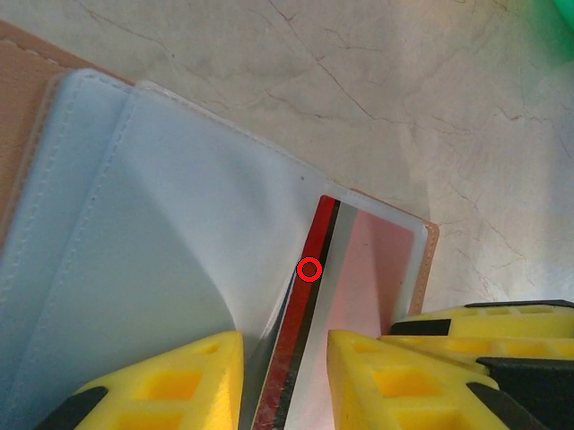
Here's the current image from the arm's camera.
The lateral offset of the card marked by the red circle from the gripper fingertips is 0.008 m to the right.
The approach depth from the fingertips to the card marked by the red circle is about 0.019 m.
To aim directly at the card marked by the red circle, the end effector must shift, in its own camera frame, up.
